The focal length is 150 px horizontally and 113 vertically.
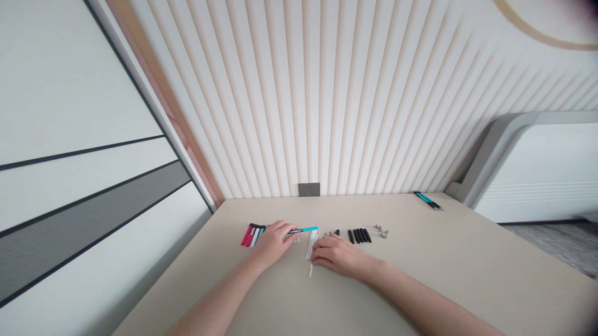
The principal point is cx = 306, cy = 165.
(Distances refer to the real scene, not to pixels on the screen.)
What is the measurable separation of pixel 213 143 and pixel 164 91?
20.0 centimetres

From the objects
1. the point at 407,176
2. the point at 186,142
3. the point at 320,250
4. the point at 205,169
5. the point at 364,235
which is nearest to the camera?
the point at 320,250

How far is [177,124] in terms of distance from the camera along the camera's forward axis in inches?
17.24

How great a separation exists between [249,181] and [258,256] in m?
0.338

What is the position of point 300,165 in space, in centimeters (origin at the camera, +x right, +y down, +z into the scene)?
(-2.4, 0.2, 54.7)

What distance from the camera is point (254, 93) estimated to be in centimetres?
39.6

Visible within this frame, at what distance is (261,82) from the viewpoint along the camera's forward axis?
383mm

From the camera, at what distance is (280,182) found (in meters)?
0.586

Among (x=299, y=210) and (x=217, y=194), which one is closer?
(x=299, y=210)

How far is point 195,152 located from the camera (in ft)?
1.625

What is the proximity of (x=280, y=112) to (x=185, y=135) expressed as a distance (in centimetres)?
31.4

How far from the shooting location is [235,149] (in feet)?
1.626

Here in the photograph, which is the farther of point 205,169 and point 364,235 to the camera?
point 205,169

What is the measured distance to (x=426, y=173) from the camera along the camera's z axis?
1.971 ft

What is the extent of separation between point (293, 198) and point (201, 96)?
1.775 feet

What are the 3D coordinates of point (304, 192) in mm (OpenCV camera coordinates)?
(-9, 149, 613)

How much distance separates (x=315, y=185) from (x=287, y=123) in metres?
0.328

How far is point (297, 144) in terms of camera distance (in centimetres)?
49.5

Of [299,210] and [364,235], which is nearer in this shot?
[364,235]

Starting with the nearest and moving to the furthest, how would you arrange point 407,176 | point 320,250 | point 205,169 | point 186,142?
1. point 320,250
2. point 186,142
3. point 205,169
4. point 407,176

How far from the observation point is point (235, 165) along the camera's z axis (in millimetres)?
532

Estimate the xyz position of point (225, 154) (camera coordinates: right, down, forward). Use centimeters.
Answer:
(-27.6, -4.9, 50.5)

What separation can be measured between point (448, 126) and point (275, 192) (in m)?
0.695
